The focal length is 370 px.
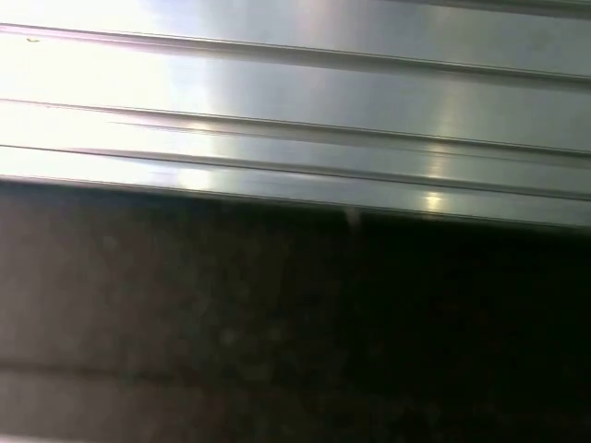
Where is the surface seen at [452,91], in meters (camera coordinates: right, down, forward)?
(0.083, -0.072, 0.193)

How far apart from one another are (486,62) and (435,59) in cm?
2.7

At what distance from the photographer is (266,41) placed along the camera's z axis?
0.627 ft

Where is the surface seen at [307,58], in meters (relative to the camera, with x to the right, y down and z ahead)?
(0.006, -0.089, 0.192)

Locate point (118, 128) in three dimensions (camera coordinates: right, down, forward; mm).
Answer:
(-101, -56, 207)

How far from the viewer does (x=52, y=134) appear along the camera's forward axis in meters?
0.207

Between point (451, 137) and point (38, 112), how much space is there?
0.759 ft

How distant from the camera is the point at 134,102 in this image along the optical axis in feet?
0.642

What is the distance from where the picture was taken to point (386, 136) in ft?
0.661

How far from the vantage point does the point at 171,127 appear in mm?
208

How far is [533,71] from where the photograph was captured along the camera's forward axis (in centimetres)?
19.1

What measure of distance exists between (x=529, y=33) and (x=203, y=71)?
173mm

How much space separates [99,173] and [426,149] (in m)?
0.189

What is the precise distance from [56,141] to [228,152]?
0.326 feet

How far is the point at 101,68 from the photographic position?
0.642 ft

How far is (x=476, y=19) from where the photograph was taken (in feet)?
0.622

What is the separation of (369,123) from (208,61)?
9.2cm

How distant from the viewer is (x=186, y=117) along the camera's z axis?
0.199 m
